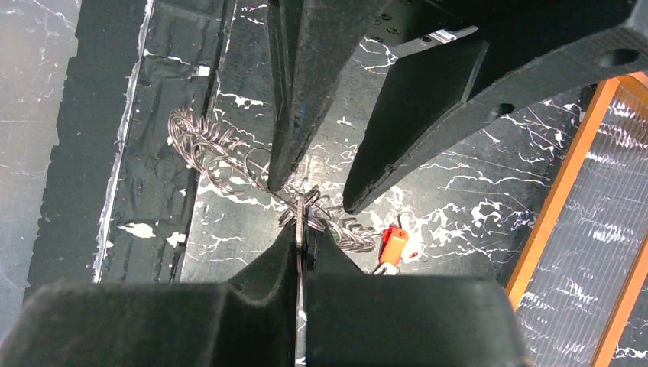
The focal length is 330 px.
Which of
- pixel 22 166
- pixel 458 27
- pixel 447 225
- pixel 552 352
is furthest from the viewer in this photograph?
pixel 552 352

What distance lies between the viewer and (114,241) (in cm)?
30.9

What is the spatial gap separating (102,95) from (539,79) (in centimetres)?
34.0

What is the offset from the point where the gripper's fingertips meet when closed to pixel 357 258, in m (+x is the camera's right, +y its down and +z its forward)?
(0.044, 0.060, 0.214)

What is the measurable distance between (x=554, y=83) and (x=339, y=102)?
0.27m

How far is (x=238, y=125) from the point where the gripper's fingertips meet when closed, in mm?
210

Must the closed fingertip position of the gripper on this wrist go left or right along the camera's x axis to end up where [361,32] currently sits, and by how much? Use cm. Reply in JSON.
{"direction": "right", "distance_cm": 1.7}

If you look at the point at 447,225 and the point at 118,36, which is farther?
the point at 447,225

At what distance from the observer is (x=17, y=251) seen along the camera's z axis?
290 millimetres

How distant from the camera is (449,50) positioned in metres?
0.12

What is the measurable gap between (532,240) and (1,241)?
0.54 meters

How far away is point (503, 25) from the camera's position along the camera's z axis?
0.320 ft

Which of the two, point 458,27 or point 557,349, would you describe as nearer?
point 458,27

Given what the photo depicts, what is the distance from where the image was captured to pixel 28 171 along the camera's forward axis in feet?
0.95

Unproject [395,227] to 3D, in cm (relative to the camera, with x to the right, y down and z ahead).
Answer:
(7.9, 4.5, 36.9)

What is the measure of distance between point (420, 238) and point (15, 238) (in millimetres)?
393

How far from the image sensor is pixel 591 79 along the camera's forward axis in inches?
3.46

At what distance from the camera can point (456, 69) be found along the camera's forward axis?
109 millimetres

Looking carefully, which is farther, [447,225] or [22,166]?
[447,225]

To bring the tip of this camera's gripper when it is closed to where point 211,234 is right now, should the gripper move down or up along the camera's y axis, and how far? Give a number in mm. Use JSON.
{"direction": "down", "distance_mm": 29}

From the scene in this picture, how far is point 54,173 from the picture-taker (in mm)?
294

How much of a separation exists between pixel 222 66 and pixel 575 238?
0.48 meters

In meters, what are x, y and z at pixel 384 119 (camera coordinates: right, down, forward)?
(0.026, -0.029, 0.145)

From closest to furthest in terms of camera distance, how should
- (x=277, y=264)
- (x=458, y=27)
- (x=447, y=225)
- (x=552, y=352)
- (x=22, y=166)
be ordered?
1. (x=277, y=264)
2. (x=458, y=27)
3. (x=22, y=166)
4. (x=447, y=225)
5. (x=552, y=352)

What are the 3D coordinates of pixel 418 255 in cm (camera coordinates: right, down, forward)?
(10.7, 7.8, 37.7)

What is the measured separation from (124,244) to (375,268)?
0.838 feet

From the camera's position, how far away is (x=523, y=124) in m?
0.41
